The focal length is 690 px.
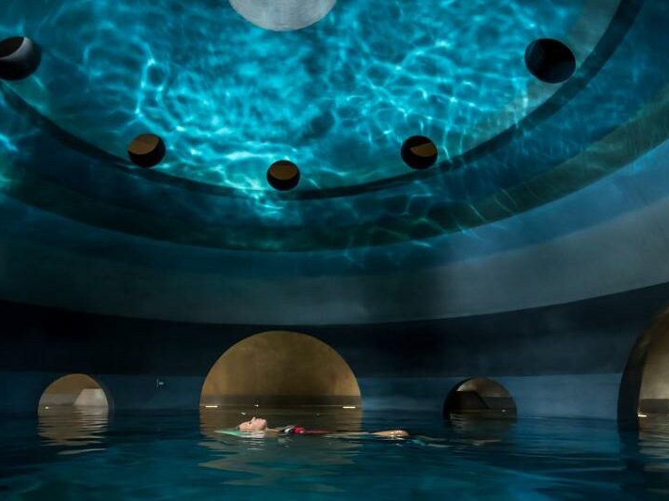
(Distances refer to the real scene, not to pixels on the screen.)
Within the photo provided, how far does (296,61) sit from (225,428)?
6343 mm

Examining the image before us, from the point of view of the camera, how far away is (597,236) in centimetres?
1283

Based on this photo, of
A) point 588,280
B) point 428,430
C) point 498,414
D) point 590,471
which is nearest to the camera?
point 590,471

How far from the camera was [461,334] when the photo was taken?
50.8ft

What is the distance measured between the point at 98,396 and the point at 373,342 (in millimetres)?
12000

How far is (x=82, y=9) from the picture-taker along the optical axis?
10.2 m

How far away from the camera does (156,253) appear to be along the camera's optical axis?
1524 cm

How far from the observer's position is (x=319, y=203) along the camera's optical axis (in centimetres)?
1493

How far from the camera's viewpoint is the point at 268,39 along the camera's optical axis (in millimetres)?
11566

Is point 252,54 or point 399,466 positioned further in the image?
point 252,54

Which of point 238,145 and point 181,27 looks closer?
point 181,27

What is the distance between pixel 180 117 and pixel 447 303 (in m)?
7.12

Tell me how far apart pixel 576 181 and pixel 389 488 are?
363 inches

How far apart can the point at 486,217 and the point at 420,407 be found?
470 centimetres

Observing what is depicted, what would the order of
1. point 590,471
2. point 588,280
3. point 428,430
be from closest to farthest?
1. point 590,471
2. point 428,430
3. point 588,280

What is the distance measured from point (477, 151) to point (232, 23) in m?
4.97

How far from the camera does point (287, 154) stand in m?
14.1

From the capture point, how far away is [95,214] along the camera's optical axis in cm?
1366

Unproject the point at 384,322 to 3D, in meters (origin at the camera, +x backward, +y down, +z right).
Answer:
(-16.35, 1.70, 1.15)

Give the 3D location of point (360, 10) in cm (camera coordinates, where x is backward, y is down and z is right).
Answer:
(-1105, -381, 41)

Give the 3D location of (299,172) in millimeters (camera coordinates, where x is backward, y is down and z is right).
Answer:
(-14377, -1623, -730)

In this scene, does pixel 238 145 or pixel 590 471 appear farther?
pixel 238 145

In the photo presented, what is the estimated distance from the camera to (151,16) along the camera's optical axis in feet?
35.3
